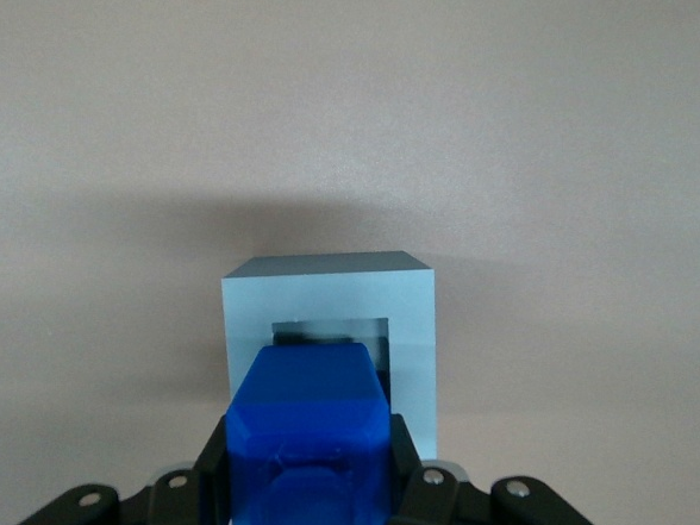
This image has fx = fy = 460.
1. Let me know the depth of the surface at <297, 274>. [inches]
8 in
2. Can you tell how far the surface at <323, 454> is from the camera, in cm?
12 cm
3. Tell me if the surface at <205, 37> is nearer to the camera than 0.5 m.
yep
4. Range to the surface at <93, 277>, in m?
0.27 m
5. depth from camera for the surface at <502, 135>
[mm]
270 mm
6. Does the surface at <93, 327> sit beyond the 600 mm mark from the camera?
nope
